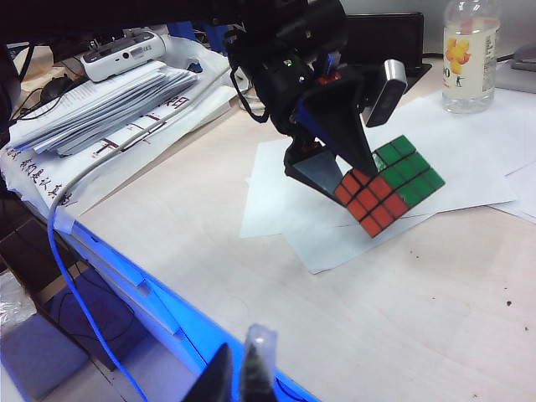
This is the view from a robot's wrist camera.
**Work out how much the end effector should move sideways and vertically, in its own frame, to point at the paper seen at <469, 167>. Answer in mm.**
230 mm right; 119 mm down

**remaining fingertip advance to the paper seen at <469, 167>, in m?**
0.340 m

